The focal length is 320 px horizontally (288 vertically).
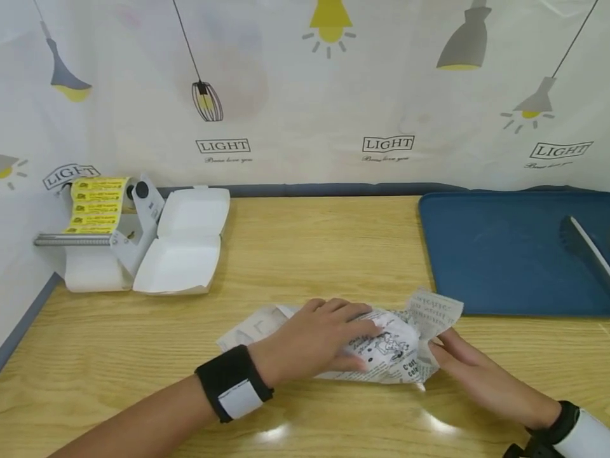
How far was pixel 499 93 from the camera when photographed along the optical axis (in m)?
0.461

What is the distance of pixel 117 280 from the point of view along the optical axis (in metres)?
0.509

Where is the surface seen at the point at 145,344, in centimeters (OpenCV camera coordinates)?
(-23.3, 18.8, 47.7)

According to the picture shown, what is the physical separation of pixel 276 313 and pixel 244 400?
0.594 feet

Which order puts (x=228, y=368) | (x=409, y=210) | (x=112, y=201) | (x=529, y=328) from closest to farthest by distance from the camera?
(x=228, y=368) → (x=529, y=328) → (x=112, y=201) → (x=409, y=210)

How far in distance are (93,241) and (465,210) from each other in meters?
0.621

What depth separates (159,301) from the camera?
52.7 centimetres

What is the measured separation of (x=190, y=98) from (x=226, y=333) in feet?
1.318

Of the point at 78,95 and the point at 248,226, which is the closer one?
the point at 78,95

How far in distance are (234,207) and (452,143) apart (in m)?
0.427

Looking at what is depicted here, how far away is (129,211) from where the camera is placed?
1.779 ft

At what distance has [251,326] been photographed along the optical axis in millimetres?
483

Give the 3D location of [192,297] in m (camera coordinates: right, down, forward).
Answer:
(-0.182, 0.123, 0.527)

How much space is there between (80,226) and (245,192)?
0.283 meters

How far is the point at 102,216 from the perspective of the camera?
20.21 inches

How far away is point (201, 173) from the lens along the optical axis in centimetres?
62.4

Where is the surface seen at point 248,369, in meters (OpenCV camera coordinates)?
(-0.055, 0.153, 0.315)

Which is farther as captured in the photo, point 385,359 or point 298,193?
point 298,193

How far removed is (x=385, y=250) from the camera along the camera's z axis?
549mm

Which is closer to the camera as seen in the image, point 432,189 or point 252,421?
point 252,421

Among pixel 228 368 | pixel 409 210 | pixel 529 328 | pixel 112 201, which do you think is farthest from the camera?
pixel 409 210

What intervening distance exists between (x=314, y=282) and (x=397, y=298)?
0.133 metres

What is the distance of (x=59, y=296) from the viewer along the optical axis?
0.541m
